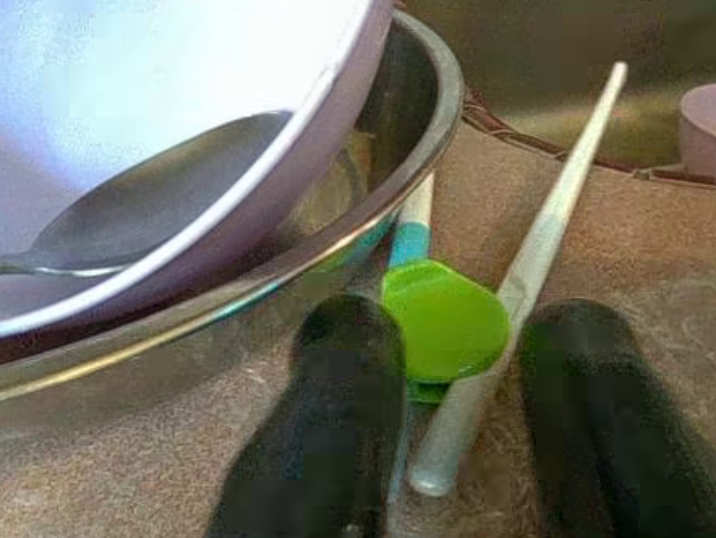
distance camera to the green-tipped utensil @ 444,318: 11.4 centimetres
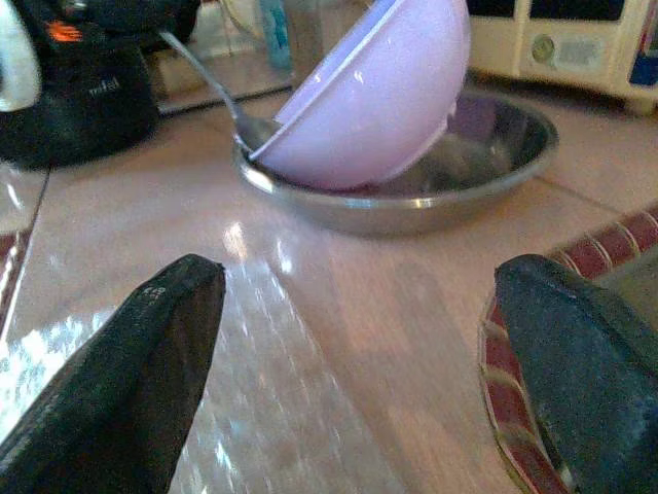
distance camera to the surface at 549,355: 7.8 centimetres
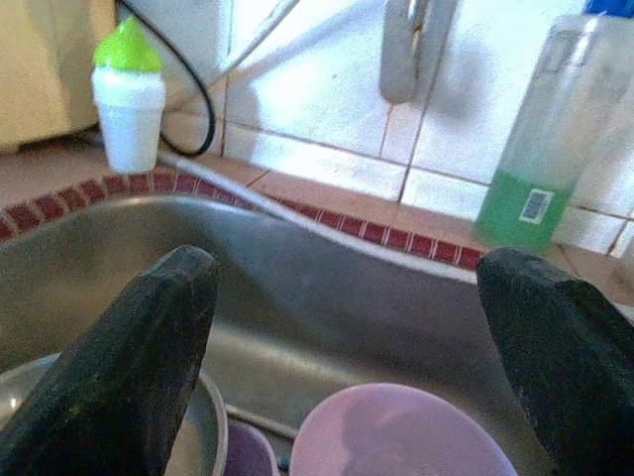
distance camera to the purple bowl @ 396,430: 28.1 centimetres
